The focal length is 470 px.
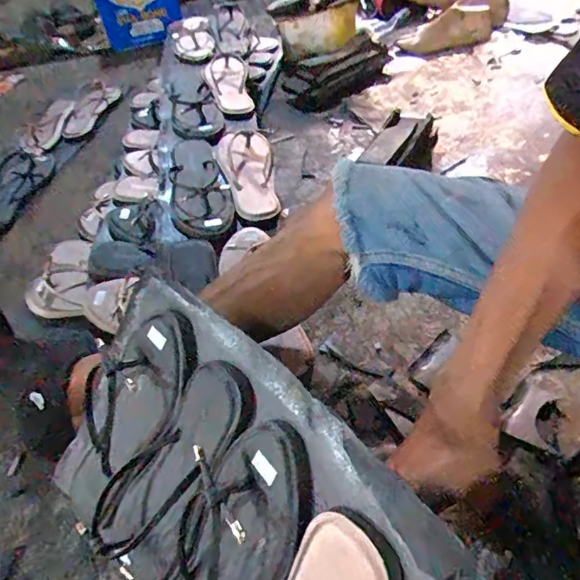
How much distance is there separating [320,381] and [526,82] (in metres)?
0.830

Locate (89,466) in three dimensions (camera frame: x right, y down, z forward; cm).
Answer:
(-20.9, 18.5, 49.4)

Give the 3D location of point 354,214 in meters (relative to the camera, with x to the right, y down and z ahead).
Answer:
(0.065, -0.077, 0.480)

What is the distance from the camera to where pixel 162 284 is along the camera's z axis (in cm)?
45.9

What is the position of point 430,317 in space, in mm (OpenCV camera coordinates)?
(192, 37, 646)

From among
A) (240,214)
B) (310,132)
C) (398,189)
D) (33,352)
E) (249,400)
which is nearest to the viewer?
(249,400)

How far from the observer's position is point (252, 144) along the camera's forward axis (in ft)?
2.675

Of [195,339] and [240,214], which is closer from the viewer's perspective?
[195,339]

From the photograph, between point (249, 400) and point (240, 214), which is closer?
point (249, 400)

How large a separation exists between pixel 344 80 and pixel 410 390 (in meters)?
0.787

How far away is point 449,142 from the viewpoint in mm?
890

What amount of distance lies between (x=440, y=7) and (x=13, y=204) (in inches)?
43.97

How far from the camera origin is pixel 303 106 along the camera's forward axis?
1.052 metres

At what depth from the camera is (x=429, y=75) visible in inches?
41.96

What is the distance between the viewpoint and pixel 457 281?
442mm

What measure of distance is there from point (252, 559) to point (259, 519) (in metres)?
0.027

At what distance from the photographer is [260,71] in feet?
3.768

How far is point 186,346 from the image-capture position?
42.6cm

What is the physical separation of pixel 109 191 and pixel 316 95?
519 mm

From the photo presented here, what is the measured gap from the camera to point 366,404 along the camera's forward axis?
22.28 inches

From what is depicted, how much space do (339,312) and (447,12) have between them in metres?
0.930

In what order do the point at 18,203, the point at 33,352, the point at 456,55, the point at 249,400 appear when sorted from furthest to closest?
the point at 456,55
the point at 18,203
the point at 33,352
the point at 249,400

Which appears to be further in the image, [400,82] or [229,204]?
[400,82]
